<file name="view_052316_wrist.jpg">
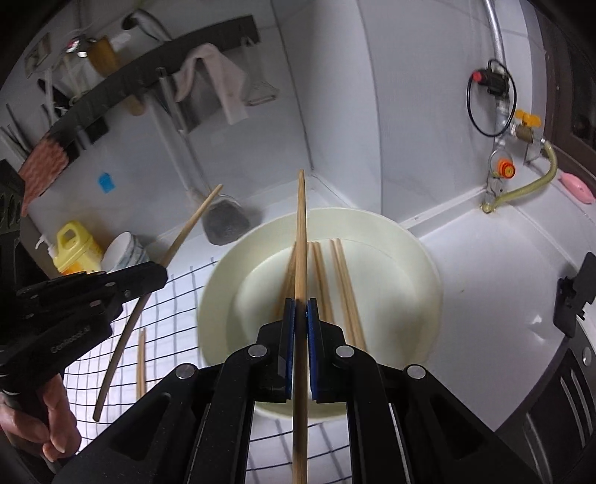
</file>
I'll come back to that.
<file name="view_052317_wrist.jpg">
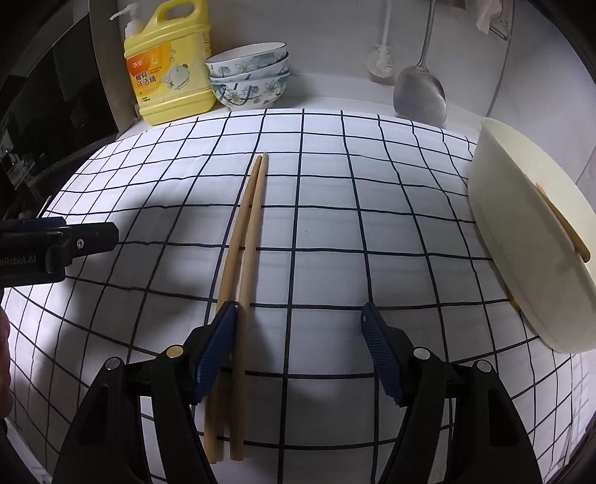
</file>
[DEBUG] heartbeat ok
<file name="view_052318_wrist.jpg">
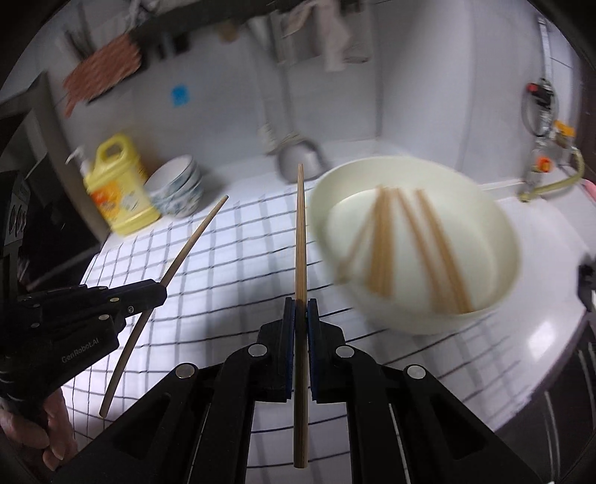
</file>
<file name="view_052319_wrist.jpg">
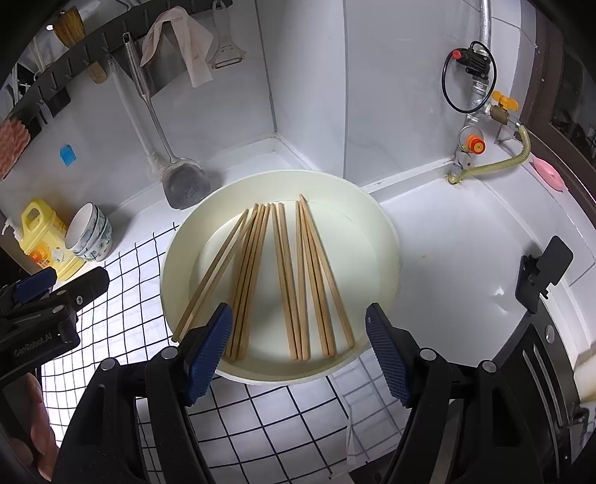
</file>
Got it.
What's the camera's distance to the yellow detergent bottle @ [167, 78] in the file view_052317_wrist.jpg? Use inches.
8.7 inches

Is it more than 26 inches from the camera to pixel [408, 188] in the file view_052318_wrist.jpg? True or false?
false

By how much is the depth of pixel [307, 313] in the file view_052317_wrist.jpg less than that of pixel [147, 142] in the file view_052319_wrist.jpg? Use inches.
8.8 inches

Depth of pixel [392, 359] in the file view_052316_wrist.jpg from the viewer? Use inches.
8.7 inches

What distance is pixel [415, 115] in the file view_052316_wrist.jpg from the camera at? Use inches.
8.9 inches

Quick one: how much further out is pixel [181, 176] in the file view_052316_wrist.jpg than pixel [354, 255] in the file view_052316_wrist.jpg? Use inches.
2.9 inches

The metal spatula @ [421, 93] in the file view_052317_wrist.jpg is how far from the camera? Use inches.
9.5 inches

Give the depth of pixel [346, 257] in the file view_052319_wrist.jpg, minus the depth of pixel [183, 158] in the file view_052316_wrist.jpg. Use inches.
-3.8 inches

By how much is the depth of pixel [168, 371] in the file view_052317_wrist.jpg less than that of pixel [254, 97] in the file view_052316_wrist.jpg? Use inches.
10.8 inches

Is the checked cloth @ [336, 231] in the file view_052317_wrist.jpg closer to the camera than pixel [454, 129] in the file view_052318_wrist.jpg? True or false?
true

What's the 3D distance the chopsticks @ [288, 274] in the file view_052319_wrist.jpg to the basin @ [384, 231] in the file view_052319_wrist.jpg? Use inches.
5.3 inches

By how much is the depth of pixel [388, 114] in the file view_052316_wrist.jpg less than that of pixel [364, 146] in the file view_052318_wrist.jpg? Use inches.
11.4 inches

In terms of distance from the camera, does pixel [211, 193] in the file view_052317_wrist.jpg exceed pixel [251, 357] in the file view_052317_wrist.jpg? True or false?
true

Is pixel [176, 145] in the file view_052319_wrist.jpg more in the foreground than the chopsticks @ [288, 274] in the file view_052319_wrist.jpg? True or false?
false

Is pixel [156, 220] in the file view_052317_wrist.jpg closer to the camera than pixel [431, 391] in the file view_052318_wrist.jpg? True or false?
false

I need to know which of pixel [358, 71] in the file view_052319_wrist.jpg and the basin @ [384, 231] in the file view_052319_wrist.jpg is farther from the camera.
the basin @ [384, 231] in the file view_052319_wrist.jpg

